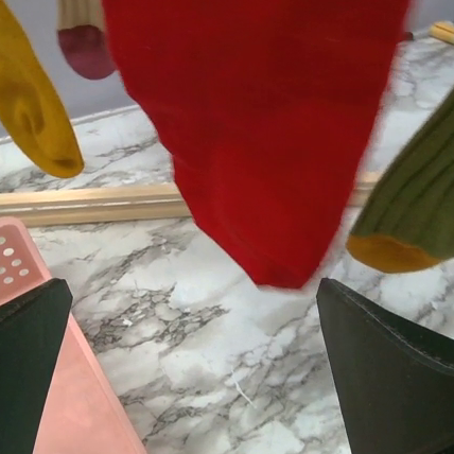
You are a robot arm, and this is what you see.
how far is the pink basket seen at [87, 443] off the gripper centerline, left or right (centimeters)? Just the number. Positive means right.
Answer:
-8.8
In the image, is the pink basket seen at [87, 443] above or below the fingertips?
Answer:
below
